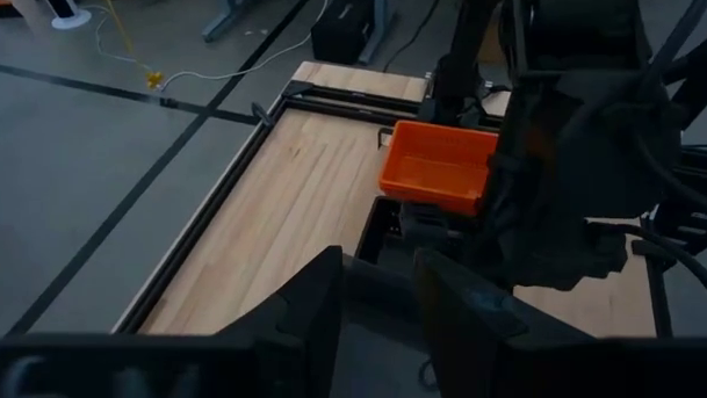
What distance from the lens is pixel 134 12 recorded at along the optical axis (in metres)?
3.011

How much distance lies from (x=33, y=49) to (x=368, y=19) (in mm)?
2438

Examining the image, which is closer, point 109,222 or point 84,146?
point 109,222

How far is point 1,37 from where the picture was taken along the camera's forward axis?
9.148 ft

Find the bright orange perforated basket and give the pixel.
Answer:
(437, 167)

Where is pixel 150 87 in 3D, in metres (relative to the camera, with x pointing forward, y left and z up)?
(2.369, 1.295, 0.710)

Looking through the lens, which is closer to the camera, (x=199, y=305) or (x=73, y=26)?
(x=199, y=305)

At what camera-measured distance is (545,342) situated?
2.26 inches

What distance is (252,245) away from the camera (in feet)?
2.123

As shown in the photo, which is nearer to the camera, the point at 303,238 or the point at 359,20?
the point at 303,238

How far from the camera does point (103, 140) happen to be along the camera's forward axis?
2071mm

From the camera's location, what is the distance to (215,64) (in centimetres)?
252.3

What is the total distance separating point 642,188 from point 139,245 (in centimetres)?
182.1

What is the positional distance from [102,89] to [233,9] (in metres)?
1.157

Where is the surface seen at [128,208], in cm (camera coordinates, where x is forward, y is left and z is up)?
(177.2, 107.7, -4.4)

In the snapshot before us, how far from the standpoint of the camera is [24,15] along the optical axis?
9.727ft

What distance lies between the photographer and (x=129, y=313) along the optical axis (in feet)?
1.826

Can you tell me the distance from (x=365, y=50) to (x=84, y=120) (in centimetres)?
177.5
